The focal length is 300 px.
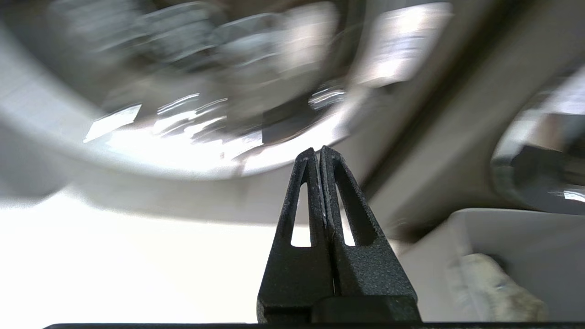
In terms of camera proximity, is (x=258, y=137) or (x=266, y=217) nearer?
(x=258, y=137)

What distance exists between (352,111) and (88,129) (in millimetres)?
433

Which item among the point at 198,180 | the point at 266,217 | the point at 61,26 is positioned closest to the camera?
the point at 61,26

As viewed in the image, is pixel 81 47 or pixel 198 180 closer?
pixel 81 47

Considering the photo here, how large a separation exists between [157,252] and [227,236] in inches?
6.89

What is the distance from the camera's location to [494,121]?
1.519 feet

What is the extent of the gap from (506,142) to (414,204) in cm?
24.8

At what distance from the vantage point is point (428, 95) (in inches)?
18.73

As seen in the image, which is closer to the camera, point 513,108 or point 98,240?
point 513,108

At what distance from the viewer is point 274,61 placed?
398 mm

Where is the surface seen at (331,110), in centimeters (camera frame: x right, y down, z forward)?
(5.6, -8.0, 46.2)

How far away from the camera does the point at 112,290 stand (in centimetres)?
68.4

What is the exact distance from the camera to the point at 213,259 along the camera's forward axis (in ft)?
2.495

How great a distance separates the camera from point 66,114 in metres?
0.465

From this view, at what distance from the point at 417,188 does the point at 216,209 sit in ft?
1.551

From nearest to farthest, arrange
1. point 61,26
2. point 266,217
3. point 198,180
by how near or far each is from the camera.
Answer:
1. point 61,26
2. point 198,180
3. point 266,217

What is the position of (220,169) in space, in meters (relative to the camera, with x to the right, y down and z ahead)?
(-0.144, 0.013, 0.590)

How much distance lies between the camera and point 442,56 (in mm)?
406

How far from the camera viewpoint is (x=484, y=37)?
38.5 cm

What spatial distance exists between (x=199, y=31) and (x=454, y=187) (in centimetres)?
55.3

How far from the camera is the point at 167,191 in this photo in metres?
0.665

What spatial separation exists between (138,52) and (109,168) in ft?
1.031

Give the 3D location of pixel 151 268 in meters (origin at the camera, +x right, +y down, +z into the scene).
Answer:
(-0.347, 0.258, 0.725)
